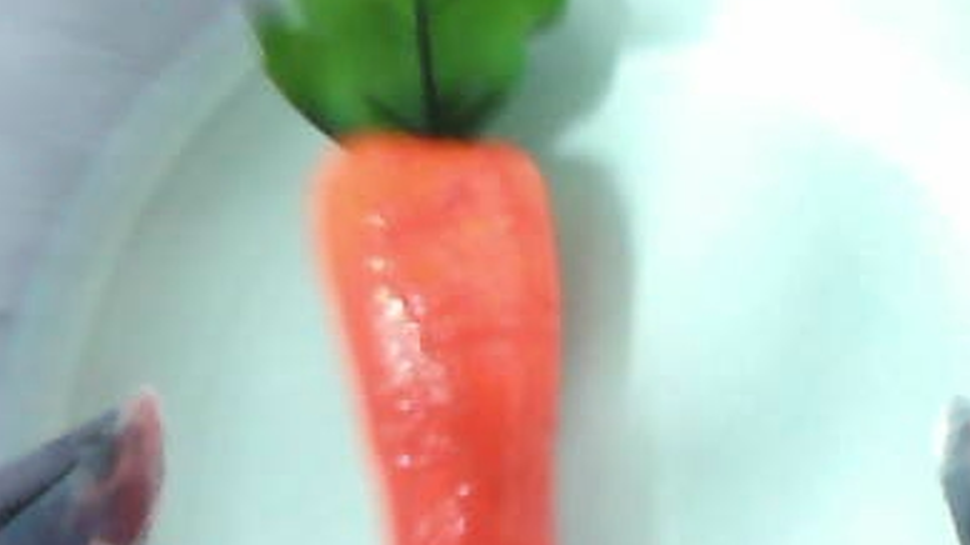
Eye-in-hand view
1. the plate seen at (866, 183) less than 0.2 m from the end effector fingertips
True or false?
True
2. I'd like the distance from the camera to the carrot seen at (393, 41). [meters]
Estimated at 0.169 m.
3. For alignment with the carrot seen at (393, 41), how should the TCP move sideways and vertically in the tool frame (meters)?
Translate 0.025 m to the left and 0.035 m up.
